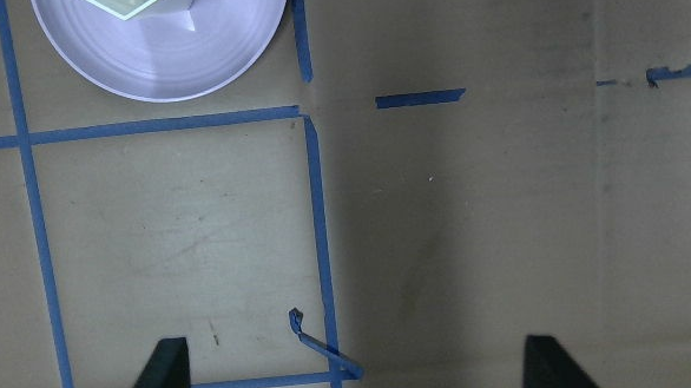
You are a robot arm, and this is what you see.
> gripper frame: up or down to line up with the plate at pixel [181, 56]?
up
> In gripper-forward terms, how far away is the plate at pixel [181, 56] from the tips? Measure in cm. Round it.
29 centimeters
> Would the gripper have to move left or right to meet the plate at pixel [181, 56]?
left
